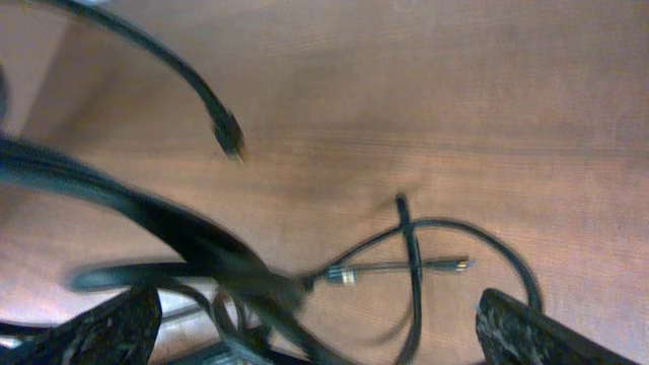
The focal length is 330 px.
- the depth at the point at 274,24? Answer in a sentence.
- The point at 274,24 appears at a camera distance of 53.7 centimeters.
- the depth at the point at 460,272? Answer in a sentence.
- The point at 460,272 appears at a camera distance of 31.5 centimeters.
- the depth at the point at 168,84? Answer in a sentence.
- The point at 168,84 appears at a camera distance of 60.8 centimeters.
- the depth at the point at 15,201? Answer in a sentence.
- The point at 15,201 appears at a camera distance of 70.9 centimeters.
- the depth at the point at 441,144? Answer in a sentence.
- The point at 441,144 appears at a camera distance of 36.0 centimeters.
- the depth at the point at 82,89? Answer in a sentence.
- The point at 82,89 appears at a camera distance of 74.1 centimeters.
